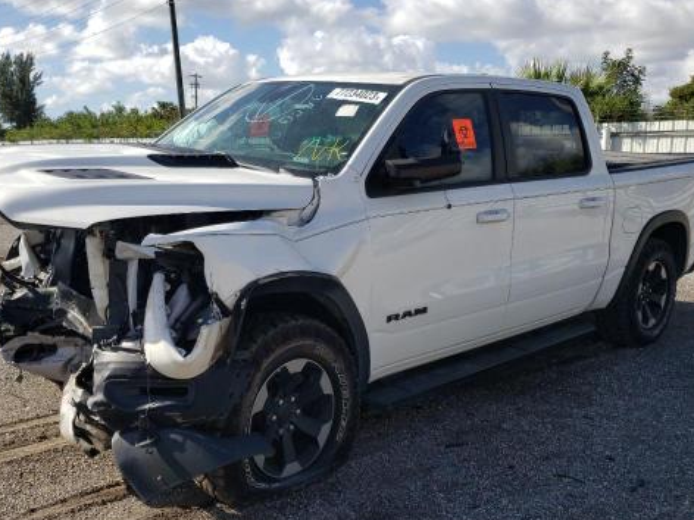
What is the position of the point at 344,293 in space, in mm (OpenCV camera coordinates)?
(-12, 159, 3696)

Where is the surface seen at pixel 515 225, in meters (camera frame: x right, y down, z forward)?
(1.00, -0.20, 4.66)

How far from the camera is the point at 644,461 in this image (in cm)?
419

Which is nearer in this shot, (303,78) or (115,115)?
(303,78)

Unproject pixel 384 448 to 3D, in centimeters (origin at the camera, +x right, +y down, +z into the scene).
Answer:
(20, 104, 422)

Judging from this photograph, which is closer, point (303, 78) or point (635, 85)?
point (303, 78)

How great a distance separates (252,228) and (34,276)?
1.64 m

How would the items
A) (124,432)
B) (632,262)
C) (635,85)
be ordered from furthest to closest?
1. (635,85)
2. (632,262)
3. (124,432)

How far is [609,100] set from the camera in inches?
735

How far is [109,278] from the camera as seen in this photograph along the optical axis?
335 cm

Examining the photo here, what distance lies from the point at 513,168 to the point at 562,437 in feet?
5.33

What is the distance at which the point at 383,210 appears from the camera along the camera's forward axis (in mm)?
3900

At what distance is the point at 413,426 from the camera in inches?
179

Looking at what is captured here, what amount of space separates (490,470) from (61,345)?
7.46ft

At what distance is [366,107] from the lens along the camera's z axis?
4.19m

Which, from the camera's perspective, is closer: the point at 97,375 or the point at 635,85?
the point at 97,375

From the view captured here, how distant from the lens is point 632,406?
16.4 ft

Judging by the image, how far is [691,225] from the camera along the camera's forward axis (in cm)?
653

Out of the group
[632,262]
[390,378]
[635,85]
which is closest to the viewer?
[390,378]

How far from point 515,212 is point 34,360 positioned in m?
2.81

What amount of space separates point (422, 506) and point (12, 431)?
2.38 m

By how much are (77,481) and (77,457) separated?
0.90 feet

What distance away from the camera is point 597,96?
58.9ft
